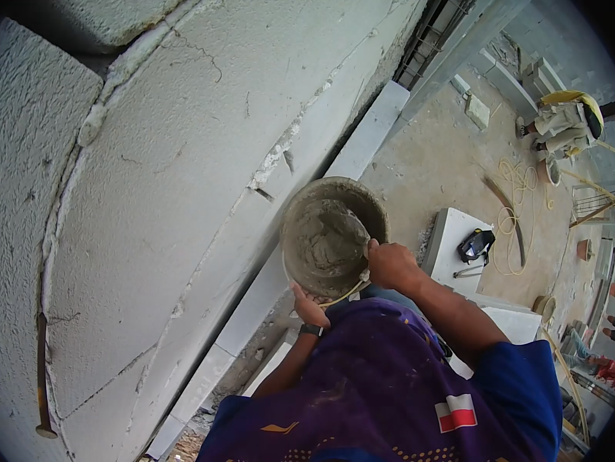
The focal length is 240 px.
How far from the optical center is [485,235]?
3.623ft

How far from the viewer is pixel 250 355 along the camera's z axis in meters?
1.41

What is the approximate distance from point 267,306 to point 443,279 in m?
1.01

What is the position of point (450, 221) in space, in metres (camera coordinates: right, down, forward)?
(0.812, -0.056, 1.163)

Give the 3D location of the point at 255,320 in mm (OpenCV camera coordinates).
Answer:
(-175, 306, 751)

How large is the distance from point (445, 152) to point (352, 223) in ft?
4.14

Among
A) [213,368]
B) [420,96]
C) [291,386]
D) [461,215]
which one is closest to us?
[291,386]

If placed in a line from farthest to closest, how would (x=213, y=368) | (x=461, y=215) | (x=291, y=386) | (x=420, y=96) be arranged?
(x=461, y=215)
(x=213, y=368)
(x=420, y=96)
(x=291, y=386)

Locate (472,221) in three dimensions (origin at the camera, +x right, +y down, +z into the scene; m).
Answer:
(0.987, -0.060, 1.160)

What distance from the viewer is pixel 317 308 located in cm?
52.1

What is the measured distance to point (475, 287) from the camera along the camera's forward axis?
3.909 feet

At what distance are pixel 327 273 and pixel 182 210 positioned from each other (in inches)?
20.75

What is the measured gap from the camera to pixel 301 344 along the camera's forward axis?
1.553 feet

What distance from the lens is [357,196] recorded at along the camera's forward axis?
0.59 metres

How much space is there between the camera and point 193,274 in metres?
0.26

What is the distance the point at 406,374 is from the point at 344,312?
32.8 centimetres

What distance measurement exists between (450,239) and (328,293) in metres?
0.98

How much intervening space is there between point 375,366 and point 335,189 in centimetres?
42.5

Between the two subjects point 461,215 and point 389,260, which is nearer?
point 389,260

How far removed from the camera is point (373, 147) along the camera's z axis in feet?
2.44

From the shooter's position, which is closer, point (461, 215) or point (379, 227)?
point (379, 227)

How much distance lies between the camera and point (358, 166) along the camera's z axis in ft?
2.47

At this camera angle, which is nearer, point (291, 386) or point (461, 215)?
point (291, 386)
